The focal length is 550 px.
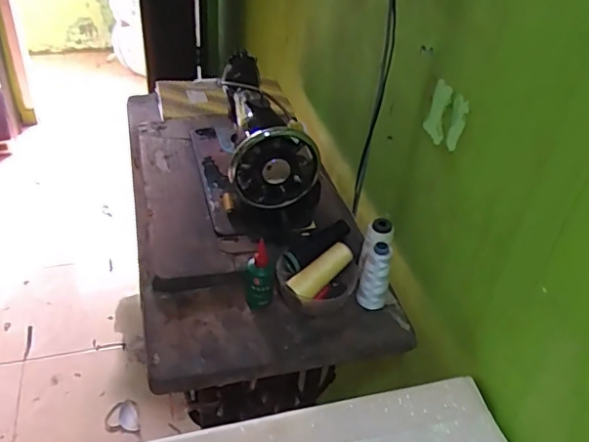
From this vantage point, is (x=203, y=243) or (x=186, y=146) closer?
(x=203, y=243)

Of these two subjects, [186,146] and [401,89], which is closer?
[401,89]

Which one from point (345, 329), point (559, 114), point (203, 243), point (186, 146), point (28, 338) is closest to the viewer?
point (559, 114)

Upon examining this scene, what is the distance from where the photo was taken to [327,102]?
4.417 ft

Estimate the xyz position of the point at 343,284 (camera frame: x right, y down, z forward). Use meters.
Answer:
(0.077, 0.099, 0.866)

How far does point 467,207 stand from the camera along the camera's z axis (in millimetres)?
737

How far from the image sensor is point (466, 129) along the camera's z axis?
2.400 feet

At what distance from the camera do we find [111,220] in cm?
238.1

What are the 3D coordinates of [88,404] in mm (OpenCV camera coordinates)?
(-574, 510, 1528)

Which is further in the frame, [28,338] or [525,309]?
[28,338]

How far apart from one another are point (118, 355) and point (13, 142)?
1453mm

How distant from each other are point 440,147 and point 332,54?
601mm

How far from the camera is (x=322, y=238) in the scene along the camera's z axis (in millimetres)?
879

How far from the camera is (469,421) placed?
703 mm

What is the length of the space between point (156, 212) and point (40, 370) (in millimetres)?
928

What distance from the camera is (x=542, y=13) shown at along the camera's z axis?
595mm

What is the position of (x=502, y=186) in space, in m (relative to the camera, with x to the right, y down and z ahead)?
(0.249, -0.041, 0.658)

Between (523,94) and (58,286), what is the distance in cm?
172.2

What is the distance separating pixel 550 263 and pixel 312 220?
1.482ft

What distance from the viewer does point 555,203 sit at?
578mm

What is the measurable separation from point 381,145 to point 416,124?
4.08 inches

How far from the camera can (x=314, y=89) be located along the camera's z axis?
4.450ft

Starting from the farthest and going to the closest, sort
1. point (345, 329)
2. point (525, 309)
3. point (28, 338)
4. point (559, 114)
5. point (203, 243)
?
point (28, 338) → point (203, 243) → point (345, 329) → point (525, 309) → point (559, 114)
